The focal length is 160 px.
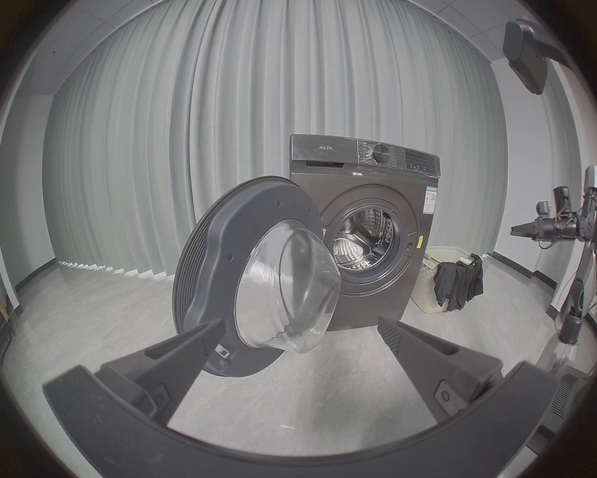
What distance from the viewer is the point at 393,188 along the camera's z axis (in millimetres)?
512

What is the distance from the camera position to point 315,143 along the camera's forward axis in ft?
1.511

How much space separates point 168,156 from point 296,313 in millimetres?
1226

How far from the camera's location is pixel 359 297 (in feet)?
2.190

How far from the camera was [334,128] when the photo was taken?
2.971 feet

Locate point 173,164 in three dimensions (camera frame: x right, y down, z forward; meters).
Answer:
(-0.837, -0.496, 0.860)

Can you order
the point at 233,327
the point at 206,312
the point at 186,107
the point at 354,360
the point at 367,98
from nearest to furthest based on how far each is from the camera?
the point at 206,312 < the point at 233,327 < the point at 354,360 < the point at 186,107 < the point at 367,98

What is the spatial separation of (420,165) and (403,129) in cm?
74.5

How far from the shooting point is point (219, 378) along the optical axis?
1.594ft

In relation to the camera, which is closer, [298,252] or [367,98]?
[298,252]

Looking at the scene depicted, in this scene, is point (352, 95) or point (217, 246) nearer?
point (217, 246)

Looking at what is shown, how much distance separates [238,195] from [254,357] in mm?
320

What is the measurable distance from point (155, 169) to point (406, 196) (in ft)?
4.888

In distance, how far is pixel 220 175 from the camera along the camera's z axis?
0.925 metres

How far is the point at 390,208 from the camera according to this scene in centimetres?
54.5

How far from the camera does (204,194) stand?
970mm

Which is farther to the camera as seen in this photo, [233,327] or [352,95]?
[352,95]

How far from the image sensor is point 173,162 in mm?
855

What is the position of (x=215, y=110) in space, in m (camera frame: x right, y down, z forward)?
(-0.519, -0.799, 0.777)

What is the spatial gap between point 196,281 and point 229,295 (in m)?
0.052

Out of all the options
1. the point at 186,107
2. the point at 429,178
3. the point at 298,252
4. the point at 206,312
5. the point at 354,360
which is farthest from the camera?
the point at 186,107

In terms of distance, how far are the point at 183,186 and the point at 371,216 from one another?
119.1 cm

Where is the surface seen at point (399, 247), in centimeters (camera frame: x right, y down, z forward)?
(41.9, 3.5, 60.1)
